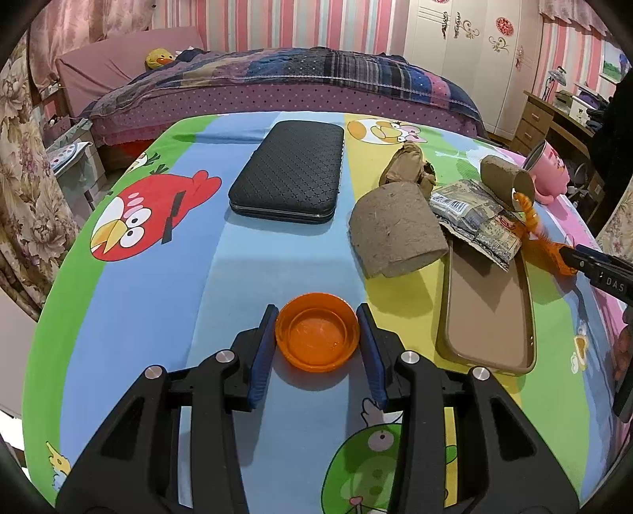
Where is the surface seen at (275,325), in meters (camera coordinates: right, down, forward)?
(-0.019, 0.033, 0.105)

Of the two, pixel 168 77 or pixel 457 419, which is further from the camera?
pixel 168 77

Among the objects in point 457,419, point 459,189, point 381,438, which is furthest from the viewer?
point 459,189

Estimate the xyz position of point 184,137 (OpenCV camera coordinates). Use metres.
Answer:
(-0.177, -0.153, 0.267)

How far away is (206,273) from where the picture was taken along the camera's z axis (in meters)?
0.14

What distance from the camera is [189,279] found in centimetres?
13.6

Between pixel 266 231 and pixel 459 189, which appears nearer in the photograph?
pixel 266 231

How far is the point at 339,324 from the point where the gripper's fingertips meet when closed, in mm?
22

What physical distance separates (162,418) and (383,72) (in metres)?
1.09

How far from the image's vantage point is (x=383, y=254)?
0.434ft

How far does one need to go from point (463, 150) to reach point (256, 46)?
2930mm

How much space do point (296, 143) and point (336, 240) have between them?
4.57 inches

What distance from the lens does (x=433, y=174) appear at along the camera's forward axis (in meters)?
0.17

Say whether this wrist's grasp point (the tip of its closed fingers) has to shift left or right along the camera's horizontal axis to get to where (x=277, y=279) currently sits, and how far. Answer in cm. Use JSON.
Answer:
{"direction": "left", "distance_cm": 2.2}

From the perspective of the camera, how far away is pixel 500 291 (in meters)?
0.14

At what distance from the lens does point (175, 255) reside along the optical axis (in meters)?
0.15

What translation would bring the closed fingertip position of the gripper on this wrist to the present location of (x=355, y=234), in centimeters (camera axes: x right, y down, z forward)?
(2.5, -4.6, 2.5)

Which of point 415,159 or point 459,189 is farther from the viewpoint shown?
point 459,189

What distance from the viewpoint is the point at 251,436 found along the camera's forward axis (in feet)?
0.27

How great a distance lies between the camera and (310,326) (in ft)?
0.37

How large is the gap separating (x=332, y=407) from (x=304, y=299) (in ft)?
0.18

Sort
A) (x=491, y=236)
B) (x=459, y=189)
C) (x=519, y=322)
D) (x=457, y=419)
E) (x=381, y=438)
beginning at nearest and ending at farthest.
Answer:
(x=457, y=419), (x=381, y=438), (x=519, y=322), (x=491, y=236), (x=459, y=189)

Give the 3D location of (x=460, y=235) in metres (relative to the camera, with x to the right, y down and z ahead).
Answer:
(0.098, -0.011, 0.147)

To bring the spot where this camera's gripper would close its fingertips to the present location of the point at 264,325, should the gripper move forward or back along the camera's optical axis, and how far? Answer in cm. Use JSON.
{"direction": "back", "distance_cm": 3.5}

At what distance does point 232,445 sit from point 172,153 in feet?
0.99

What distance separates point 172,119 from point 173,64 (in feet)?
3.65

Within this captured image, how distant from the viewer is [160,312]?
0.392 feet
